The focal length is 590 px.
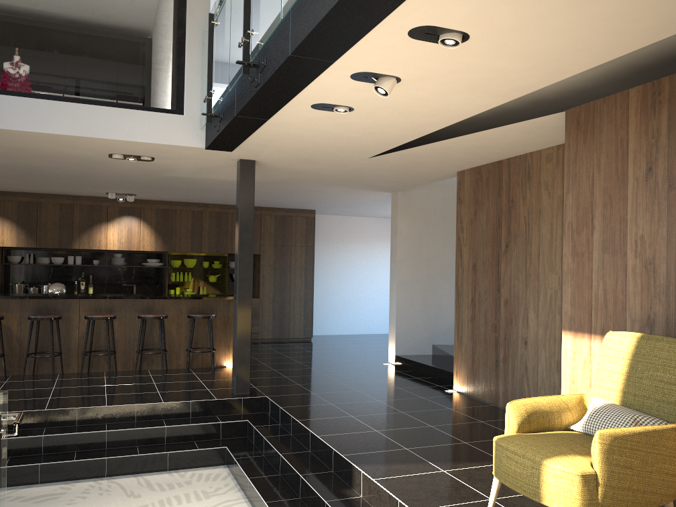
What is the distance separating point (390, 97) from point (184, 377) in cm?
505

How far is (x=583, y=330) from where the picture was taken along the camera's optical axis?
430 centimetres

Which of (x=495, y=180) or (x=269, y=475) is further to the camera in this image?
(x=495, y=180)

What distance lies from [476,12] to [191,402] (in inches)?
197

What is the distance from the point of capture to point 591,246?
4247 millimetres

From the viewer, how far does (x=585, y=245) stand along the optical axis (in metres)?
4.30

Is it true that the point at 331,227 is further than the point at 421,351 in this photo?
Yes

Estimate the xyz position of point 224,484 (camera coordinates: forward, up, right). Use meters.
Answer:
(5.43, -2.12, -1.04)

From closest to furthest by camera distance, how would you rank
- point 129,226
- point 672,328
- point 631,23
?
point 631,23 → point 672,328 → point 129,226

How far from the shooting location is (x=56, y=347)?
7860 mm

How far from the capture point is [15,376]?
7.58 m

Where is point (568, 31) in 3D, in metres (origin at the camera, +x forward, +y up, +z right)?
(3.09, 1.14, 1.19)

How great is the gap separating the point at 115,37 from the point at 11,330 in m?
21.3

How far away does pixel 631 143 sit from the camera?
3961 mm

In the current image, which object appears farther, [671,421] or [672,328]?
[672,328]

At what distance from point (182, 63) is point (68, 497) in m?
4.29

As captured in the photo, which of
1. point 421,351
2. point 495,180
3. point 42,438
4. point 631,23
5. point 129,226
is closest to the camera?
point 631,23

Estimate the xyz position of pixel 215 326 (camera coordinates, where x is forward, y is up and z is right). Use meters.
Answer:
(8.64, -1.07, -1.78)

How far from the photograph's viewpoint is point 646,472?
9.80 ft

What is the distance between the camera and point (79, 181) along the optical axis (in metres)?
8.87

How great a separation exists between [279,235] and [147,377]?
4942 millimetres

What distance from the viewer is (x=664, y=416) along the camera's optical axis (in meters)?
3.29

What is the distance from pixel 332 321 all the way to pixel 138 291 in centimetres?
422
